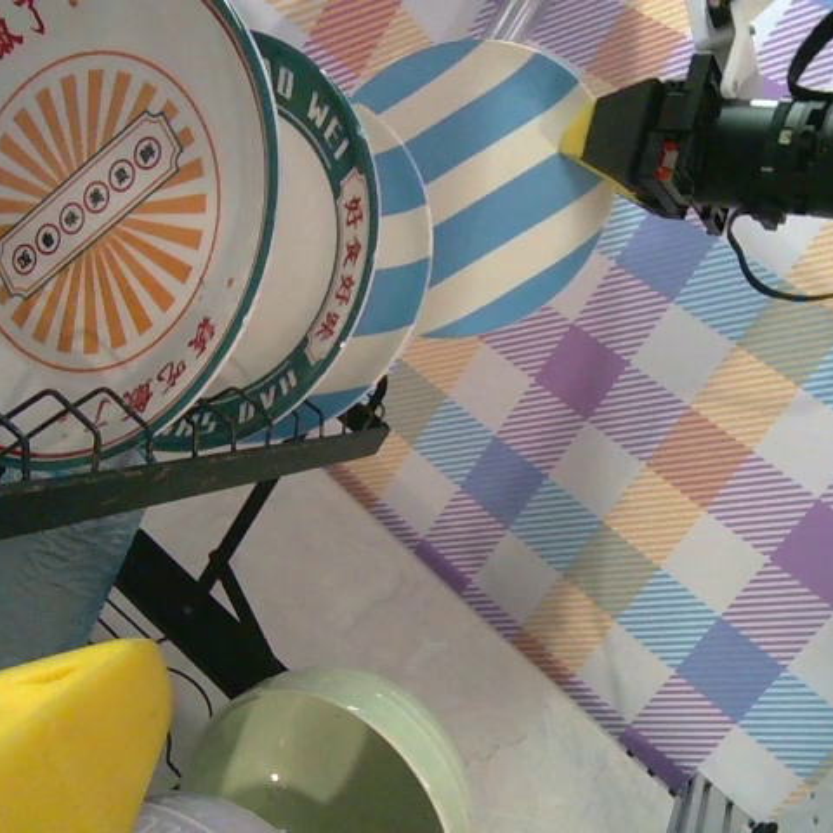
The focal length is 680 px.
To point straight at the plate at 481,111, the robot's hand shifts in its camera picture up.
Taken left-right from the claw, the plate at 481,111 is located 0.6 inches left.
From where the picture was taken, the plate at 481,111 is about 17.3 inches away.
